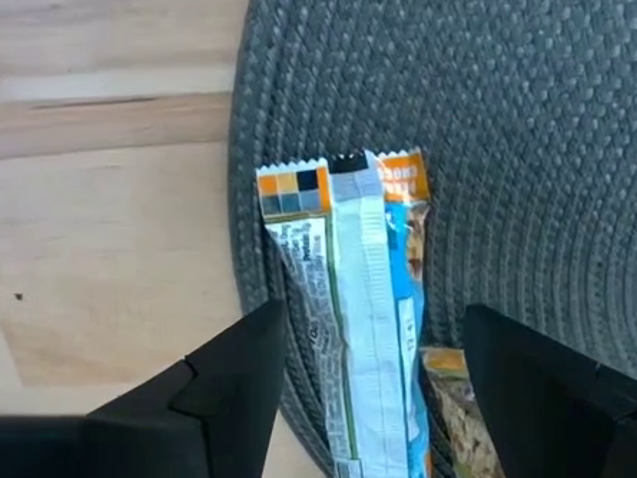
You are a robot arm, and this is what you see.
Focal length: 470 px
| the blue-and-white granola bar at (372, 328) z distance from camera (inches) | 4.7 |
| distance the blue-and-white granola bar at (372, 328) to the spot at pixel (536, 55) (inches) | 3.1 |
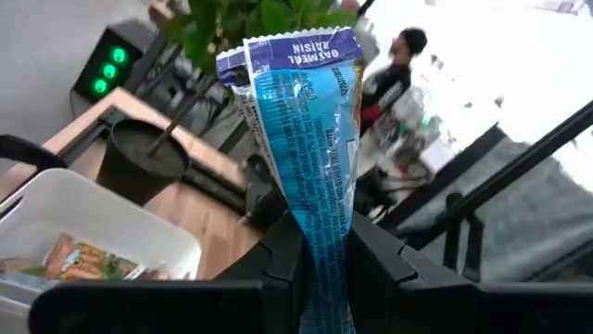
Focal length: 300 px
| the blue granola bar at (307, 121) z distance from camera (inches) | 3.1 |
| distance the blue granola bar at (307, 121) to the spot at pixel (330, 85) (inches) | 0.4 |
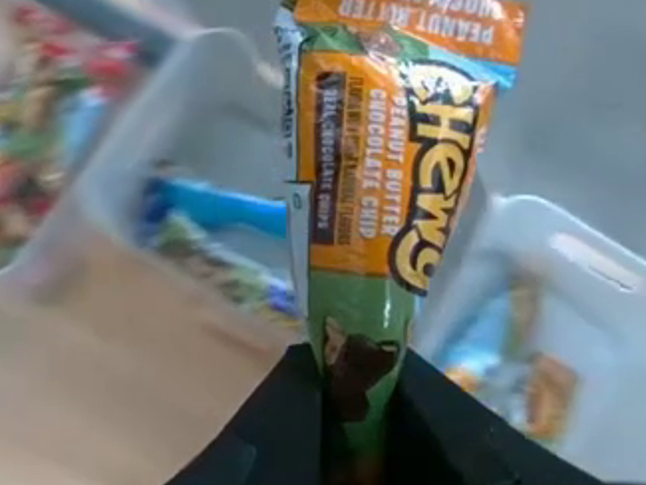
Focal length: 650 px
| the orange-and-green granola bar at (400, 158) z distance from camera (inches) | 3.3 |
| distance the orange-and-green granola bar at (400, 158) to the spot at pixel (259, 187) (inches) | 13.5 |
